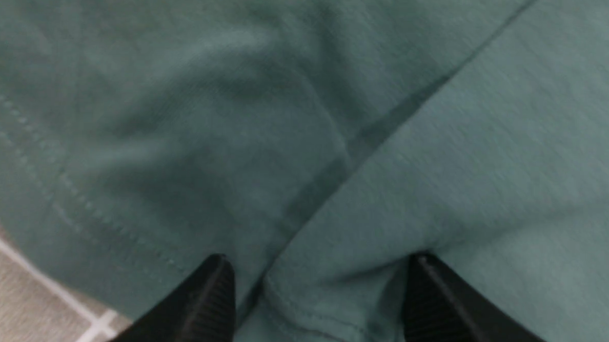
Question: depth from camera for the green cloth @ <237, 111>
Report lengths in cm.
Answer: 10.9cm

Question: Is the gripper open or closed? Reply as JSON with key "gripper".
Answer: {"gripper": "open"}

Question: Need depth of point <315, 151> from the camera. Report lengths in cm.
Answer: 11.1cm

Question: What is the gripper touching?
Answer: The gripper is touching a piece of dark green fabric.

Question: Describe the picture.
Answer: A close-up of folded dark green fabric with stitched seams lying on a tiled surface, with two black gripper fingers at the bottom edge.

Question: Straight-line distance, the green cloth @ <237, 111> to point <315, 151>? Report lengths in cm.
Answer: 2.1cm

